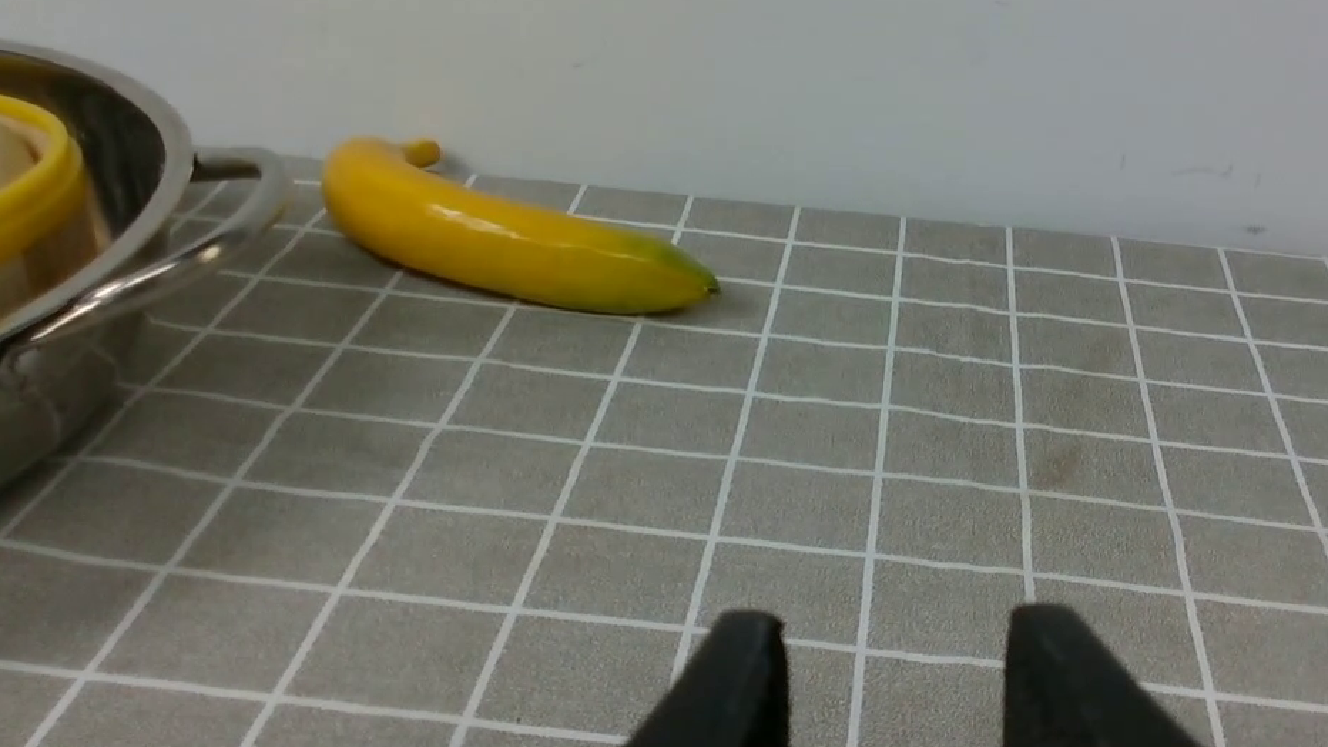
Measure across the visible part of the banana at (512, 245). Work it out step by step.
Actual size ≈ 15.5 cm
Opposite edges: (325, 164), (665, 311)
Size in the image = √((665 − 325)² + (311 − 164)²) = 370 px
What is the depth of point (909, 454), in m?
0.437
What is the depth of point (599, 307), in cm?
49.7
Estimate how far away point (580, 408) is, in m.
0.446
